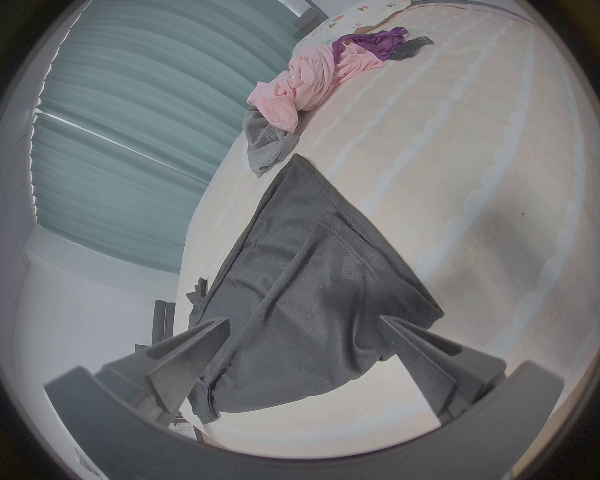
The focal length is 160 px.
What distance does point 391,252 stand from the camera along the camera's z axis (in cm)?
11.9

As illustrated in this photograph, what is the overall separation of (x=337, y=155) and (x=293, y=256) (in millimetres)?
143

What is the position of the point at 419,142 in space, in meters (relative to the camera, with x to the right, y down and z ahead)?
(0.117, -0.096, 0.121)

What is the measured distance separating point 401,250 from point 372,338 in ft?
0.235

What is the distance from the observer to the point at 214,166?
52.22 inches

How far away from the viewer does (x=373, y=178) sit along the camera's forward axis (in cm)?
15.1

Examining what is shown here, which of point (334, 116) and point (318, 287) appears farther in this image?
point (334, 116)

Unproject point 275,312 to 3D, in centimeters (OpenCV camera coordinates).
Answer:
(-2.9, 8.8, 18.4)

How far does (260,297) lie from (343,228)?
14.9 cm

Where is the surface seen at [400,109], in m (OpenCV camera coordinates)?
(0.123, -0.159, 0.143)

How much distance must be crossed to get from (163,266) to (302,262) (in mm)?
2773

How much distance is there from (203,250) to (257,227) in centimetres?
39.8

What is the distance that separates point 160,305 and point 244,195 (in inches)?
93.89

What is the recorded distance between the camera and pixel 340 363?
4.34 inches

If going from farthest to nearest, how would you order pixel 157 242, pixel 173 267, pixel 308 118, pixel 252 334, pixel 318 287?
pixel 173 267 > pixel 157 242 > pixel 308 118 > pixel 252 334 > pixel 318 287

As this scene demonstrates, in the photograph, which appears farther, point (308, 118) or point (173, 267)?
point (173, 267)

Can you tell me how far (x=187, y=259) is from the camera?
81.5 centimetres

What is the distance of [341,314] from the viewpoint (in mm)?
128

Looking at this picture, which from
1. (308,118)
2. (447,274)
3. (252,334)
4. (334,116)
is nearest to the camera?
(447,274)

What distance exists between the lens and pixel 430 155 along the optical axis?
0.112 m

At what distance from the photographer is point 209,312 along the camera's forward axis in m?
0.343

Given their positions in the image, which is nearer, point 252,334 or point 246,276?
point 252,334

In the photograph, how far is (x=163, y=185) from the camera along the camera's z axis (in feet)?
4.100
